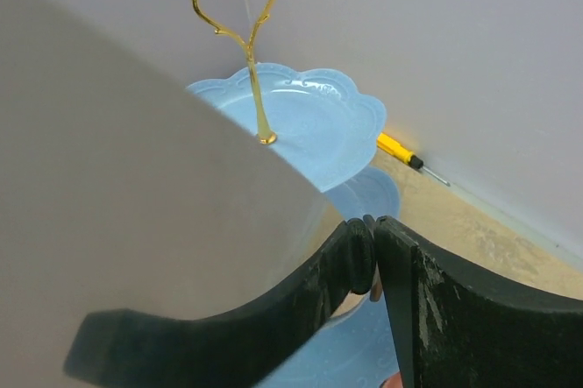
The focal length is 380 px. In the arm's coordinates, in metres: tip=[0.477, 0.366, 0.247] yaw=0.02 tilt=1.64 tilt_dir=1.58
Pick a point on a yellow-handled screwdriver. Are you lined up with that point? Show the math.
Yellow-handled screwdriver: at (389, 144)
Spot straight below the gripper: (296, 259)
Gap right in the picture: about 0.105 m
Gap up in the picture: about 0.317 m
Picture right, in the arm's axes = (cos(yaw), sin(yaw)) = (cos(0.02), sin(0.02)) = (1.000, 0.020)
Picture up, in the arm's axes = (-sin(yaw), cos(yaw)) = (-0.020, 1.000)
Move = gap right * picture right + gap up * picture up = 0.105 * (1.000, 0.020) + 0.317 * (-0.020, 1.000) = (0.099, 0.319) m
New position = tip + move = (0.477, 0.366) + (0.099, 0.319) = (0.576, 0.685) m
Distance to move = sqrt(0.099^2 + 0.319^2) = 0.334 m
Lined up (within 0.02 m)? 0.334 >= 0.02, so no
